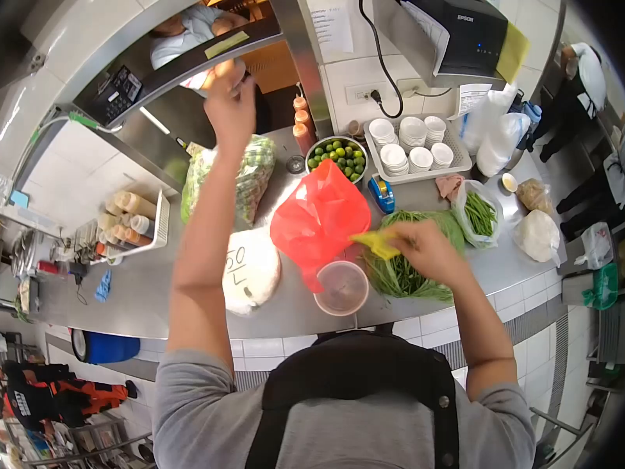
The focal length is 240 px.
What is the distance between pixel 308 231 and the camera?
600 millimetres

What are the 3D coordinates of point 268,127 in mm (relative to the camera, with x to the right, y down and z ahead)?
(-288, -734, 1504)

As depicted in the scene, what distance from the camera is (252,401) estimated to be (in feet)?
0.70

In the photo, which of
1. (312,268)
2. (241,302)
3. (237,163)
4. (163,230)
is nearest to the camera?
(237,163)

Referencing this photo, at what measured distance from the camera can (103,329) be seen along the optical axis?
81.7 cm

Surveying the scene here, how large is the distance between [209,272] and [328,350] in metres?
0.21

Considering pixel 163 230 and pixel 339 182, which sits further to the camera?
pixel 163 230

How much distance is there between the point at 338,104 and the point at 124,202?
2.606 ft

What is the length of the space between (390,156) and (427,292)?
15.70 inches

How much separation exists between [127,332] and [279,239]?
3.198 ft

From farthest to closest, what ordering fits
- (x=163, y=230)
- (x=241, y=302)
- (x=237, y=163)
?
(x=163, y=230) > (x=241, y=302) > (x=237, y=163)

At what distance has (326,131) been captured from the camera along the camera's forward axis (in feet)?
2.36

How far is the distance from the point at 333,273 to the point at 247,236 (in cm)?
31.4

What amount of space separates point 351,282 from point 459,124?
646 mm

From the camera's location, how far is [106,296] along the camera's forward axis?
0.82 metres

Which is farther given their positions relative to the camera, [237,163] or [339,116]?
[339,116]

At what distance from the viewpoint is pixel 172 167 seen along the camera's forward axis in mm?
805

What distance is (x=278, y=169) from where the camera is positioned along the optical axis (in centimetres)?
81.6

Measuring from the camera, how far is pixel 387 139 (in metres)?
0.69

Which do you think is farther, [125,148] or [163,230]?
[163,230]

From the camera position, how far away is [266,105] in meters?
1.36

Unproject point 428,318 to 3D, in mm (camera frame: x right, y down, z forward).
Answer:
(768, 532, 1364)

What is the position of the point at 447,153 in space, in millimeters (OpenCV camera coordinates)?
(426, -251, 635)
